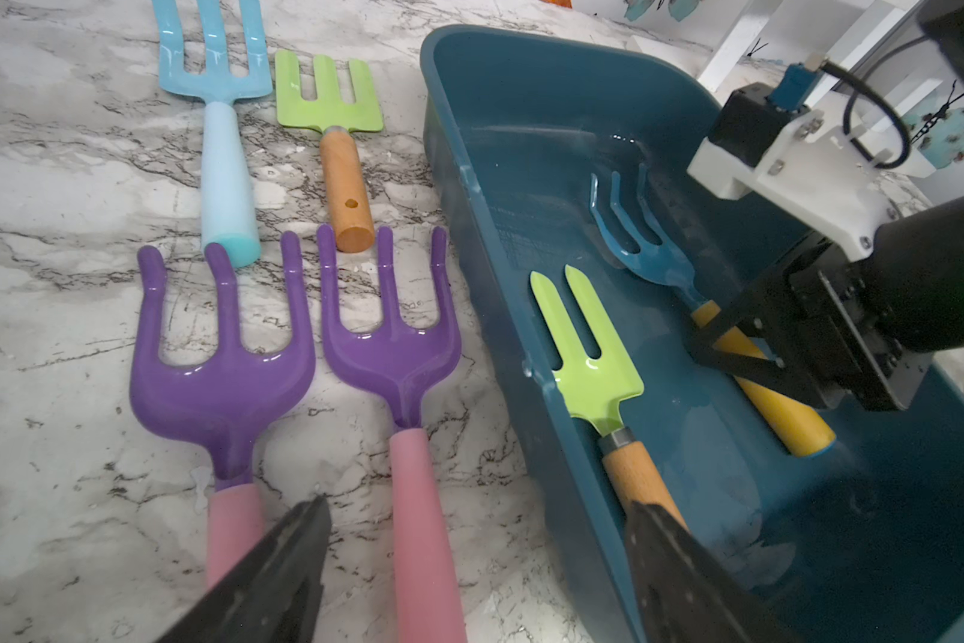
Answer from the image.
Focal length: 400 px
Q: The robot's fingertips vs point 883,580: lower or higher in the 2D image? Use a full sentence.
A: The robot's fingertips are higher in the 2D image.
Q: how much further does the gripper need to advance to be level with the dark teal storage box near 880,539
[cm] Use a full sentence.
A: The remaining forward travel before the fingers are even with the dark teal storage box near 880,539 is 7.2 centimeters.
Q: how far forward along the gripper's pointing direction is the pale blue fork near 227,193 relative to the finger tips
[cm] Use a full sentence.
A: The pale blue fork near 227,193 lies ahead of the gripper tips, along the gripper axis, by 14.0 centimeters.
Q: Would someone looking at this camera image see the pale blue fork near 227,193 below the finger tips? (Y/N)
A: N.
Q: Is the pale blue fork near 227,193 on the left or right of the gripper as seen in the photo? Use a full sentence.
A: Compared with the jaws, the pale blue fork near 227,193 is off to the left.
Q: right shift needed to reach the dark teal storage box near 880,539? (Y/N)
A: Y.
